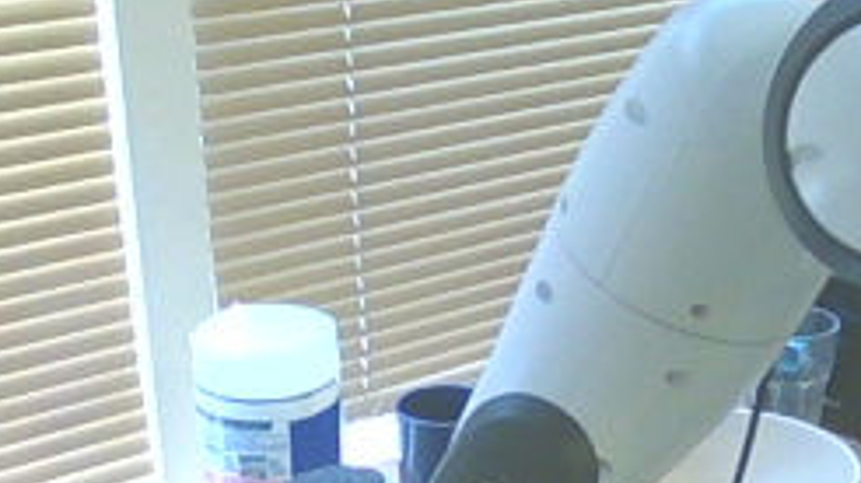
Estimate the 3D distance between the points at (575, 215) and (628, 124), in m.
0.042
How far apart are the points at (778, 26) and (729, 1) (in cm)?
2.3
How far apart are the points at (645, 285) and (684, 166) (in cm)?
4.8
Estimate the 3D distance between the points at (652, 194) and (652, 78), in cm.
4.3
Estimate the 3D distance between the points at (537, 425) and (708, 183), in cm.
11.1
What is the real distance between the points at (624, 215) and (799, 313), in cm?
8.4
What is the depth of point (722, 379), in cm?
54.0
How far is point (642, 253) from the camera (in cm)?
51.7
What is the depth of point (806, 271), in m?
0.516
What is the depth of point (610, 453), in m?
0.541
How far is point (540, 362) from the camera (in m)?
0.548
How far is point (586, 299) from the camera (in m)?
0.536
